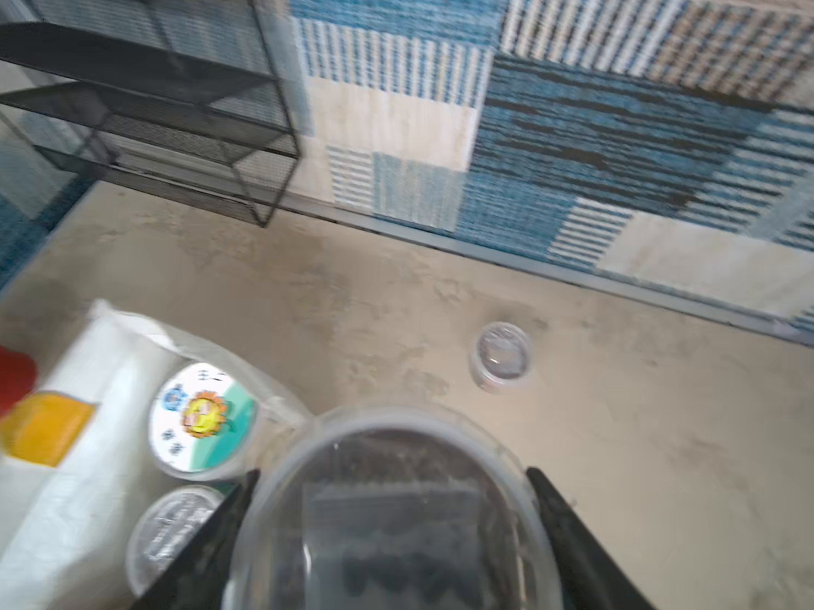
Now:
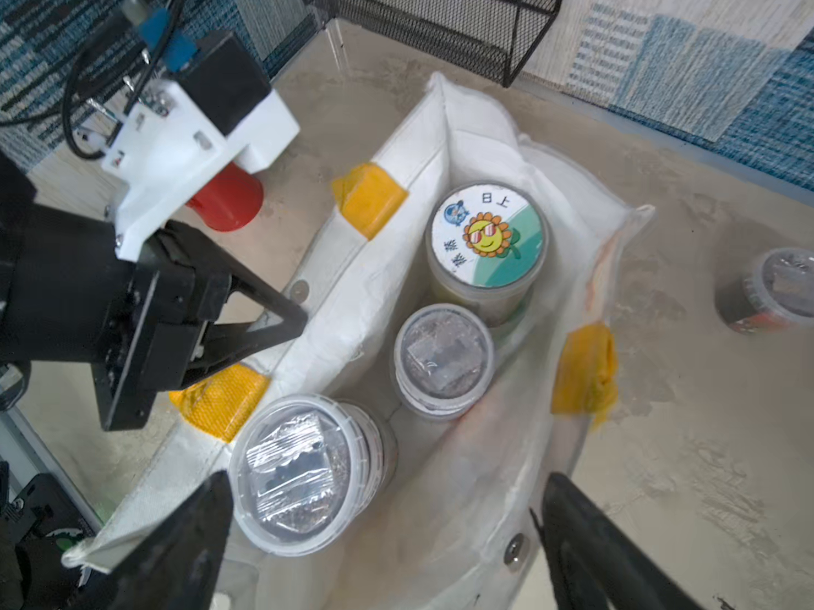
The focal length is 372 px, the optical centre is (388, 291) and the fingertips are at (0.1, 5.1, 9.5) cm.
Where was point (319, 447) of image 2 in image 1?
out of view
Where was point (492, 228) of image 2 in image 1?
[209, 406]
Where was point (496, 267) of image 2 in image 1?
[211, 445]
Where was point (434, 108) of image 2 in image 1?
[106, 328]
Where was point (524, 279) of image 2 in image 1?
[238, 452]
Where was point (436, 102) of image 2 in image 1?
[108, 322]
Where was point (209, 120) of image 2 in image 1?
out of view
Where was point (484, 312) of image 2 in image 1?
[220, 484]
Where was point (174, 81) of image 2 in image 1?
out of view
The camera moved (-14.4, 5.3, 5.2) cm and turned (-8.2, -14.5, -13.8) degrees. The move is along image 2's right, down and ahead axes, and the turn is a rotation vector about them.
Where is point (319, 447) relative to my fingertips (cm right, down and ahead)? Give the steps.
Match in image 1: out of view, so can't triangulate
Depth ≈ 19.0 cm
Right of the camera ≈ -3.5 cm
Down from the camera ≈ 7.5 cm
Offset = (right, down, depth) − fingertips = (-3.5, 7.5, 19.0) − (0.1, 5.1, 9.5) = (-3.6, 2.4, 9.5) cm
If I closed now, would that point be between the fingertips? no
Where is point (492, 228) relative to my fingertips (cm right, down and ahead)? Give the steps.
Match in image 1: (209, 406)
Lens distortion: small
Without the rotation = (209, 406) rotated by (8.2, 14.5, 13.8) degrees = (303, 313)
Parallax in x = 303 − 492 = -189 px
Pixels from centre = 303 − 388 = -85 px
Depth = (focal length × move right − pixels from centre × move ahead) / parallax = (372 × (-14.4) − (-85) × 5.2) / (-189) = (-5356.8 − (-442)) / (-189) = -4914.8 / (-189) = 26.0 cm
Right of the camera ≈ 7.3 cm
Down from the camera ≈ -4.1 cm
Offset = (right, down, depth) − fingertips = (7.3, -4.1, 26.0) − (0.1, 5.1, 9.5) = (7.2, -9.2, 16.5) cm
If I closed now, would that point be between the fingertips? no
